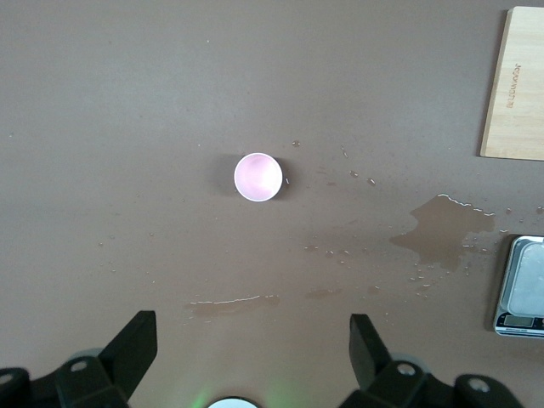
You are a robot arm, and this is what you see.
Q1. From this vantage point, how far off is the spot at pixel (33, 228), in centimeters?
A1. approx. 63 cm

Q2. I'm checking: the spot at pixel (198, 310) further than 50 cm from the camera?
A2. yep

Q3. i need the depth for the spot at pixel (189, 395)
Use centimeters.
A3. approx. 71 cm

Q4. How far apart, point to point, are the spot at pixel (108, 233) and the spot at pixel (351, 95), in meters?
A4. approx. 0.52 m

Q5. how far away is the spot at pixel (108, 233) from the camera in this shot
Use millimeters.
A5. approx. 632 mm

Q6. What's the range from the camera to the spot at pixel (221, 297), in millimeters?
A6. approx. 656 mm

